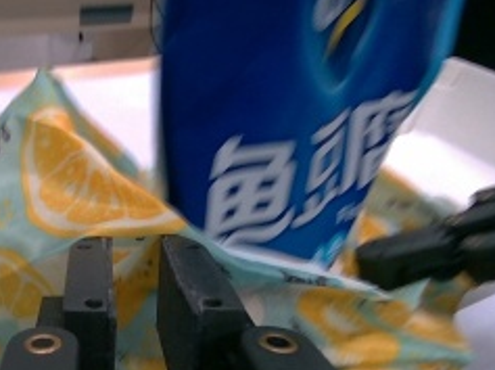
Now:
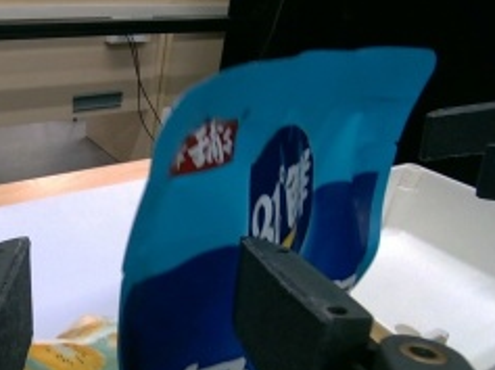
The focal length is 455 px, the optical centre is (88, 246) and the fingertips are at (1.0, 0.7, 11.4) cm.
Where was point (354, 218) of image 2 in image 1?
[421, 18]
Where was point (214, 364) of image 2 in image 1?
[257, 144]
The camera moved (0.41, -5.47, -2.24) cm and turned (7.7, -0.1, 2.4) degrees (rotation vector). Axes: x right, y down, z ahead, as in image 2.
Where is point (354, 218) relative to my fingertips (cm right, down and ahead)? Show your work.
Match in image 1: (421, 18)
Lens distortion: small
Without the rotation = (421, 18) rotated by (-7.7, 0.1, -2.4) degrees = (395, 77)
Parallax in y = 77 − 218 = -141 px
Pixels from centre = 77 − 246 = -169 px
Depth = (focal length × move down − pixels from centre × move ahead) ÷ parallax = (455 × (-5.47) − (-169) × (-2.24)) ÷ (-141) = (-2488.85 − 378.56) ÷ (-141) = -2867.41 ÷ (-141) = 20.3 cm
Right of the camera = (x − centre x) × depth ÷ focal length = (354 − 88) × 20.3 ÷ 455 = 11.9 cm
Down from the camera = (y − centre y) × depth ÷ focal length = (218 − 246) × 20.3 ÷ 455 = -1.2 cm
Offset = (right, down, depth) − fingertips = (11.9, -1.2, 20.3) − (1.0, 0.7, 11.4) = (10.9, -1.9, 8.9) cm
Between the fingers? no
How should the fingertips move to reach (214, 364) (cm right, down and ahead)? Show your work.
Match in image 1: (257, 144)
Lens distortion: small
Without the rotation = (257, 144) rotated by (-7.7, 0.1, -2.4) degrees = (251, 200)
Parallax in y = 200 − 364 = -164 px
Pixels from centre = 200 − 246 = -46 px
Depth = (focal length × move down − pixels from centre × move ahead) ÷ parallax = (455 × (-5.47) − (-46) × (-2.24)) ÷ (-164) = (-2488.85 − 103.04) ÷ (-164) = -2591.89 ÷ (-164) = 15.8 cm
Right of the camera = (x − centre x) × depth ÷ focal length = (214 − 88) × 15.8 ÷ 455 = 4.4 cm
Down from the camera = (y − centre y) × depth ÷ focal length = (364 − 246) × 15.8 ÷ 455 = 4.1 cm
Offset = (right, down, depth) − fingertips = (4.4, 4.1, 15.8) − (1.0, 0.7, 11.4) = (3.4, 3.4, 4.4) cm
Between the fingers? no
